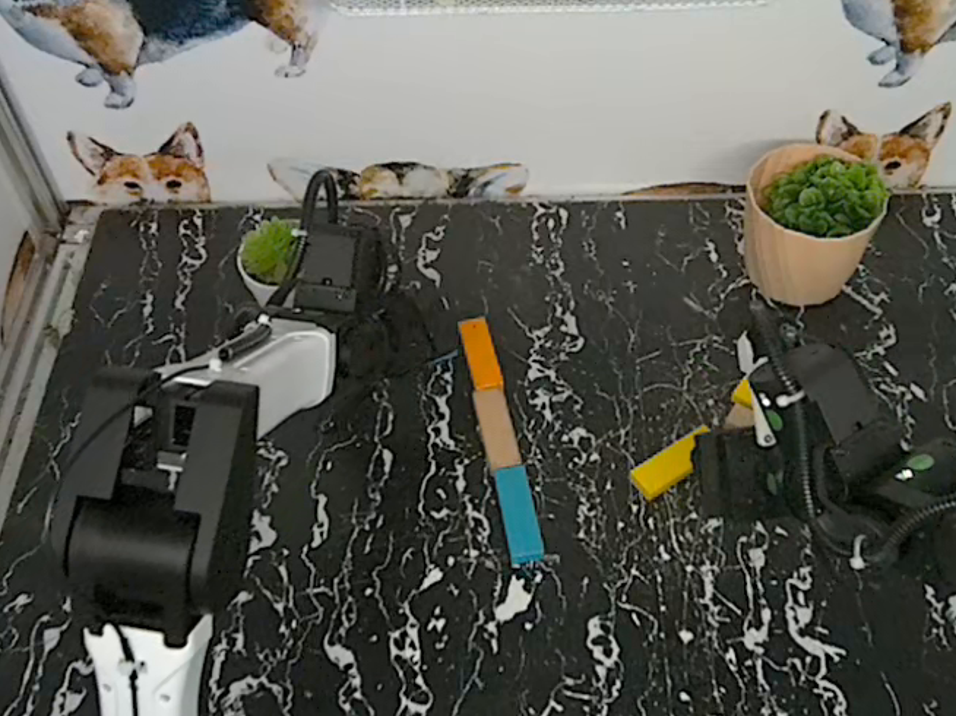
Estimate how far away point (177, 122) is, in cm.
118.3
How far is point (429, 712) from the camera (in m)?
0.877
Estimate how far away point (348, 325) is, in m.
0.815
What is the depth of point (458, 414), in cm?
106.3
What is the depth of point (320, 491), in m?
1.006
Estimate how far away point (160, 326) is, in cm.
113.8
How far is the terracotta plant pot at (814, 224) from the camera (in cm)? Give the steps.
Edge pixels: (744, 224), (883, 224)
Real size ≈ 13.4 cm
Apparent size = 883 - 744 = 139 px
Focal length ≈ 1090 px
Distance = focal length × real size / apparent size = 1090 × 13.4 / 139 = 105.1 cm
